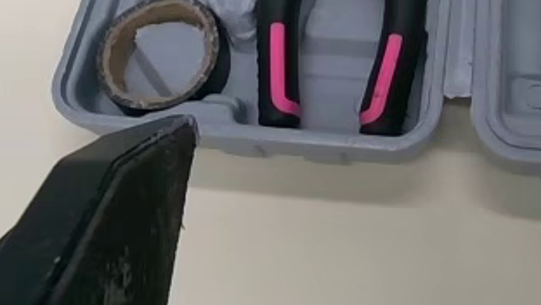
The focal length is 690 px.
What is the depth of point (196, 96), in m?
0.210
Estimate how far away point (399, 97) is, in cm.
19.9
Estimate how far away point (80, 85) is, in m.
0.213
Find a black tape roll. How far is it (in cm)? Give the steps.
Position in the image: (170, 7)
Opposite edges: (98, 72), (224, 33)
Size in pixels = sqrt((224 - 98)^2 + (72 - 33)^2) = 132 px
Real size ≈ 4.1 cm
Depth = focal length * real size / size in pixels = 690 * 4.1 / 132 = 21.4 cm
